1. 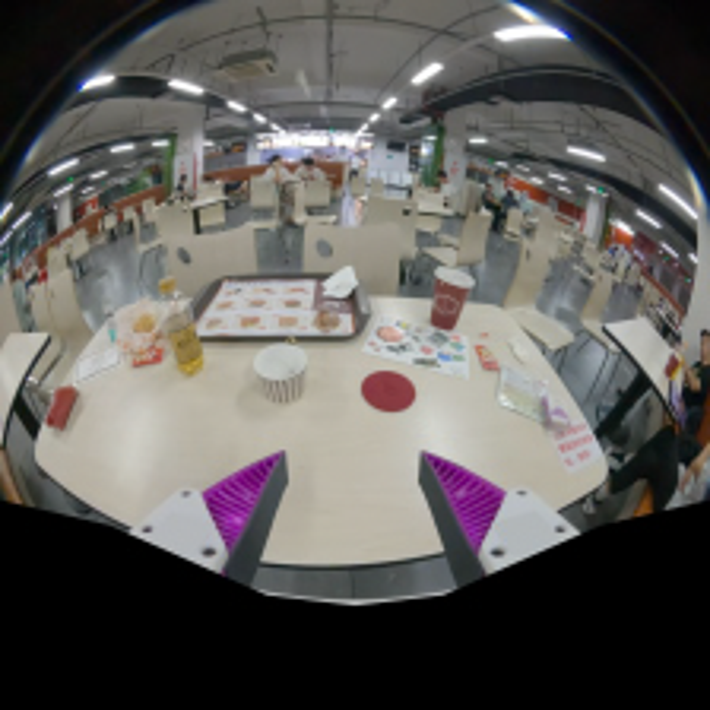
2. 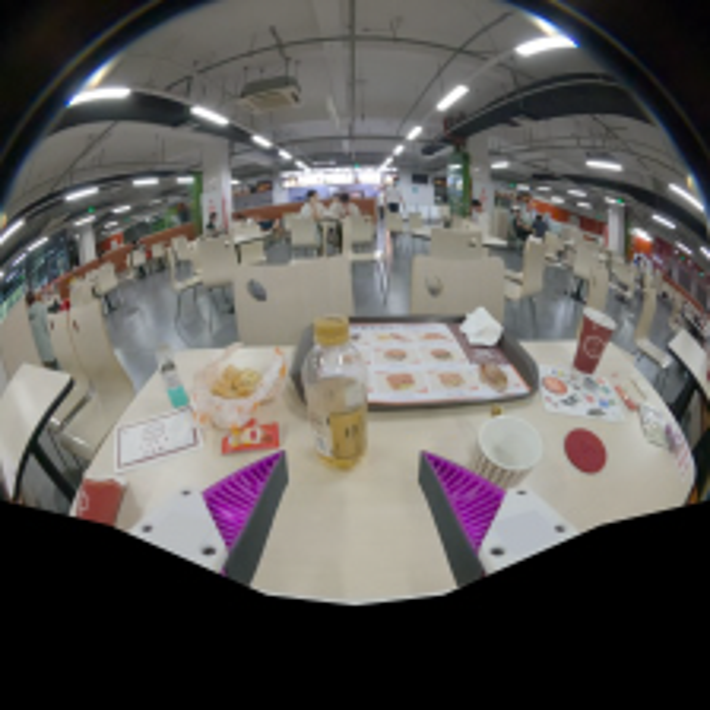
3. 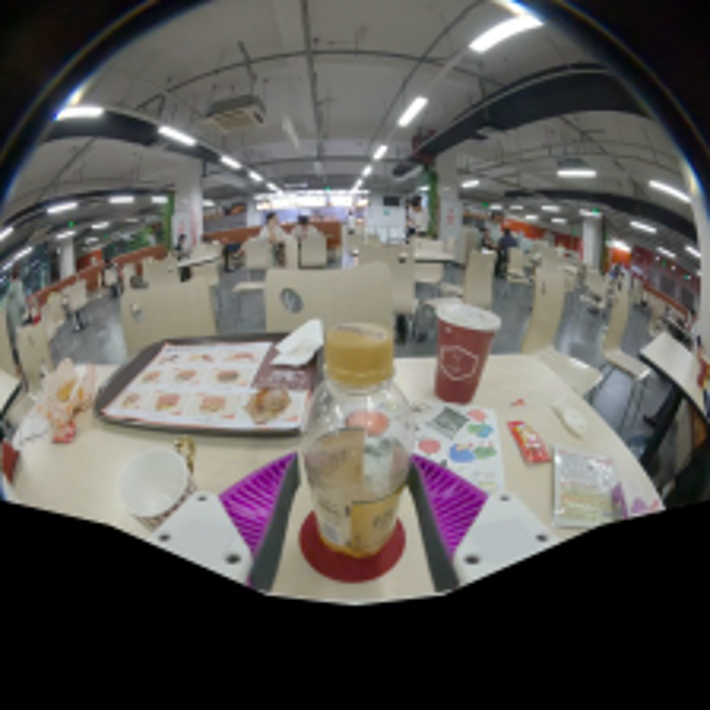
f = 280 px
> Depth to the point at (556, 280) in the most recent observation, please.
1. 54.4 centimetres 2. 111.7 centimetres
2
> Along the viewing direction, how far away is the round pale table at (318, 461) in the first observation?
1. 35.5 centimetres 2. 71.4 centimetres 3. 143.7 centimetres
1
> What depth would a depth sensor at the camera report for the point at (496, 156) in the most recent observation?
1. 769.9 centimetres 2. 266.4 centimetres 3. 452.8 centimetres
3
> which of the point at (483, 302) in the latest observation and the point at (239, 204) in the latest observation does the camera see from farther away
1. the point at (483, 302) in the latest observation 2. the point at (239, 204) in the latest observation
2
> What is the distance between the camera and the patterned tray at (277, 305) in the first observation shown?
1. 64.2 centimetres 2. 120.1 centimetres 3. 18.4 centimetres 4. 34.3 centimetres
1
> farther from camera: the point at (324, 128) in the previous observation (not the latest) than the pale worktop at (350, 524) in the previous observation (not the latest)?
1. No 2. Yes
2
